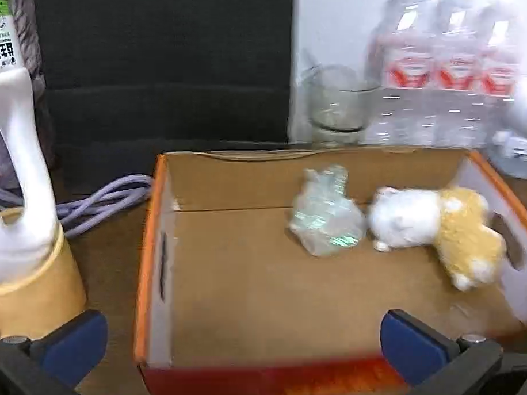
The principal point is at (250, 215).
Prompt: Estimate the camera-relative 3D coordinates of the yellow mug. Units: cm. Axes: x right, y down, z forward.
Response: -15.6, 7.2, 28.3

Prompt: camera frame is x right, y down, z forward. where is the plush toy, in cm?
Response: 18.7, 1.0, 36.7

